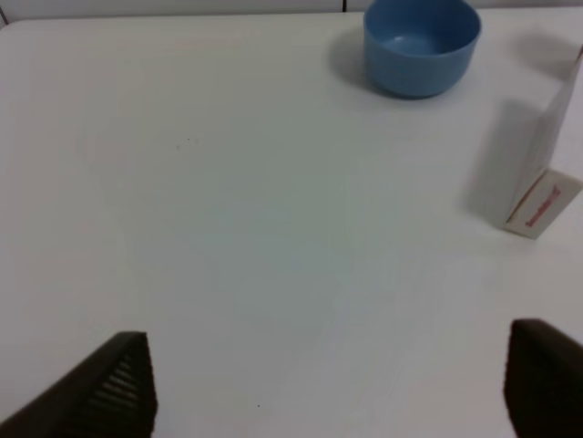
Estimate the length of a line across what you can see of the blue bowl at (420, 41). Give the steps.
Real span ≈ 10.2 cm
Edges: (364, 49), (473, 49)
Apparent span = 473 − 364 = 109 px
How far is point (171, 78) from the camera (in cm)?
60.1
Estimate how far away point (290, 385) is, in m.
0.370
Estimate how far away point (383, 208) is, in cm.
47.1
